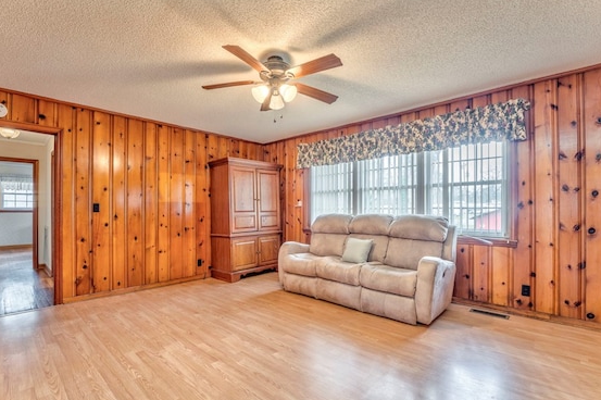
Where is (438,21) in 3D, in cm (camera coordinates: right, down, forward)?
(98, -128, 218)

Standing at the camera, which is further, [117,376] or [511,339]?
[511,339]

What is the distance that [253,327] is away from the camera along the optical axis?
9.49 feet

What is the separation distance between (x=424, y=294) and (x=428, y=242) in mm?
823

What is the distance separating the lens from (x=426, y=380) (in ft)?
6.61

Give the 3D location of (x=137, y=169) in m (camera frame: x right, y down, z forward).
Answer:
(-2.43, -0.46, 4.36)

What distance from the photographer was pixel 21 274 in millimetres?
5020

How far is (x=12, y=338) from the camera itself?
259cm

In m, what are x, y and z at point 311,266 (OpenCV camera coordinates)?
(0.14, 0.87, 3.86)

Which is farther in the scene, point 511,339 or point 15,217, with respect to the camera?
point 15,217

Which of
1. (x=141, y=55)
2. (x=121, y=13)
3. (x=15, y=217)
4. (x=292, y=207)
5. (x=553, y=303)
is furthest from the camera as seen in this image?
(x=15, y=217)

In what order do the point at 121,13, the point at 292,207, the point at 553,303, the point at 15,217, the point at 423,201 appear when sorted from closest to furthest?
the point at 121,13 < the point at 553,303 < the point at 423,201 < the point at 292,207 < the point at 15,217

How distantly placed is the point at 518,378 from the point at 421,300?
3.20ft

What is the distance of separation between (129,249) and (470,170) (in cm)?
474

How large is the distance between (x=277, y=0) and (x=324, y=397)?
252 centimetres

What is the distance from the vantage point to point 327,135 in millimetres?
5204

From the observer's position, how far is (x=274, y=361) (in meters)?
2.25

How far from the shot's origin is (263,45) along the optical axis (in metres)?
2.43

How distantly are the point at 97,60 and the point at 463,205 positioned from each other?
4248mm

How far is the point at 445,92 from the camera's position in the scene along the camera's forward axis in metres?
3.56

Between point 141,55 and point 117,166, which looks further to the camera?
point 117,166

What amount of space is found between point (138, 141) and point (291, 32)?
3.20 m

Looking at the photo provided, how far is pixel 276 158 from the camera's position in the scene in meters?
6.04
